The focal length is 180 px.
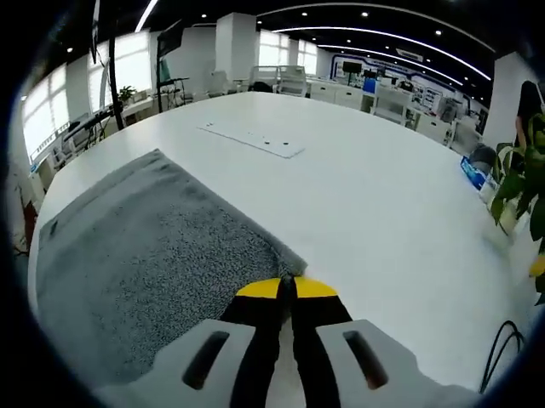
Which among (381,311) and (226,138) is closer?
(381,311)

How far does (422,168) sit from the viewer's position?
0.288 m

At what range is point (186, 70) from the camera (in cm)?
338.1

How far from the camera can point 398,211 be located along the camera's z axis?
7.40 inches

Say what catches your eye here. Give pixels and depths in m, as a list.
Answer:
- grey towel (144, 255): 0.117 m

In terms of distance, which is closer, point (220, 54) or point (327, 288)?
point (327, 288)

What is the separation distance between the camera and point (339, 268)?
0.437 ft

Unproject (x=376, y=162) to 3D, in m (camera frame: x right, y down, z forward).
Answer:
(0.169, -0.062, 0.281)

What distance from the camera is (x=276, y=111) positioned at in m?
0.516

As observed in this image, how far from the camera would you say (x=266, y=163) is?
10.05 inches

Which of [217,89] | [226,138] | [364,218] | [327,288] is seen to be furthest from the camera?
[217,89]

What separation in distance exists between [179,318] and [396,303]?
16.2 centimetres

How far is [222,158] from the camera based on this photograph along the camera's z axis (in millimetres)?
265

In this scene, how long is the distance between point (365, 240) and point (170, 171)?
259 mm

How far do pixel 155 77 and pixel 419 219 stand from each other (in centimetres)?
531.5

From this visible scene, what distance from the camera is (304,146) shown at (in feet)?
1.012

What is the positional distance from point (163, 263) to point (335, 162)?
0.848 feet

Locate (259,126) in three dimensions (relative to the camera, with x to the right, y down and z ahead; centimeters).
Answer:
(-5.0, -16.6, 39.1)
